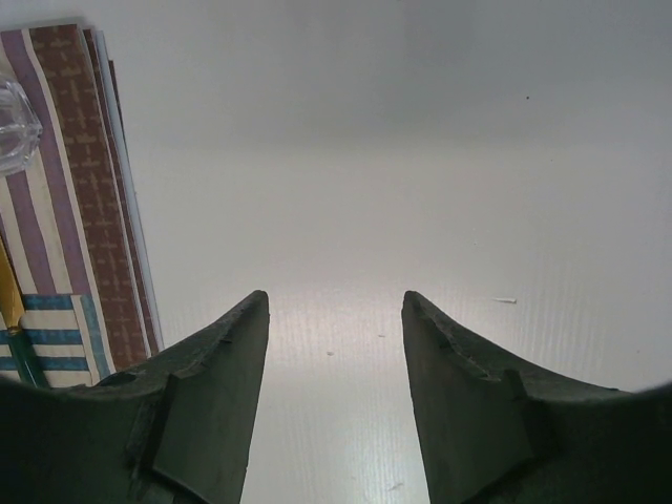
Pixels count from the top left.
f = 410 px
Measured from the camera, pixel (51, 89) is 9.2 inches away.
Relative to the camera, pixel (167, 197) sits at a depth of 9.7 inches.
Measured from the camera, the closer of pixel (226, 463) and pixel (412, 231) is pixel (226, 463).
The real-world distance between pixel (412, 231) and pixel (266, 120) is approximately 4.1 inches.
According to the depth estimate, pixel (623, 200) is 8.7 inches from the camera.
